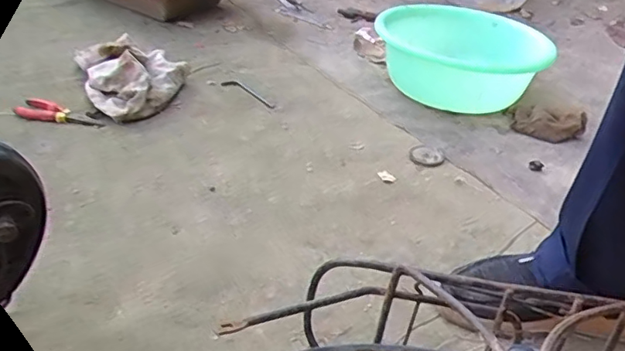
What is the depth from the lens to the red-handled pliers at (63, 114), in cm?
95.2
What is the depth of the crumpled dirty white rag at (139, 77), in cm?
104.3
